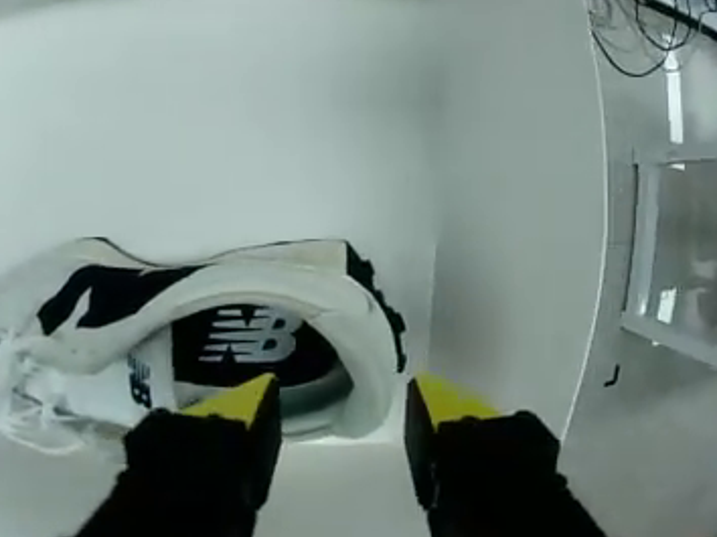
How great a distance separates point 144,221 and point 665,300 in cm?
148.7

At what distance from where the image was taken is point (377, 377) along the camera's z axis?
162 millimetres

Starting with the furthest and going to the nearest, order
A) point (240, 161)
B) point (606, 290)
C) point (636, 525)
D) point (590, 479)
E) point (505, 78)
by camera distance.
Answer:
1. point (636, 525)
2. point (590, 479)
3. point (606, 290)
4. point (240, 161)
5. point (505, 78)

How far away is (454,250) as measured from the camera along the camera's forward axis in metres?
0.235

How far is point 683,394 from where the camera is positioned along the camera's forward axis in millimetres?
1317

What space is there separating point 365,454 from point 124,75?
28.9 cm

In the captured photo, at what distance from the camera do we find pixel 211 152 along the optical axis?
0.766 feet

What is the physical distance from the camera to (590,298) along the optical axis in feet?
0.411

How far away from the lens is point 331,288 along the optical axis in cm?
17.7

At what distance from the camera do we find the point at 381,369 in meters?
0.165

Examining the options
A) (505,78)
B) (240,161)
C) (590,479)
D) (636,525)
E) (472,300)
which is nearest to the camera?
(505,78)

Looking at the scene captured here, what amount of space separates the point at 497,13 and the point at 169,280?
196mm

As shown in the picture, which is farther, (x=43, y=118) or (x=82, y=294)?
(x=43, y=118)

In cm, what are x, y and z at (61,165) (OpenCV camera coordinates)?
(-19.1, -6.2, 22.1)

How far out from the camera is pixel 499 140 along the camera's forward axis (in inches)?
7.07

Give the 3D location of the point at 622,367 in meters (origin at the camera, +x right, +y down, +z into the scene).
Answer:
(0.893, 0.355, 1.221)

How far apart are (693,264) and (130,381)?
1.595 m

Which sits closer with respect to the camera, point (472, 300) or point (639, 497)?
point (472, 300)

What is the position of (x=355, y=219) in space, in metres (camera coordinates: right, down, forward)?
(-0.002, -0.029, 0.250)

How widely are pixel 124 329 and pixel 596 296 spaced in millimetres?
180

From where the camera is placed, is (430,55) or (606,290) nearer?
(430,55)

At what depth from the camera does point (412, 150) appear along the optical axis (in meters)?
0.246

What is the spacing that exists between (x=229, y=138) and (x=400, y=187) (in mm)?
105
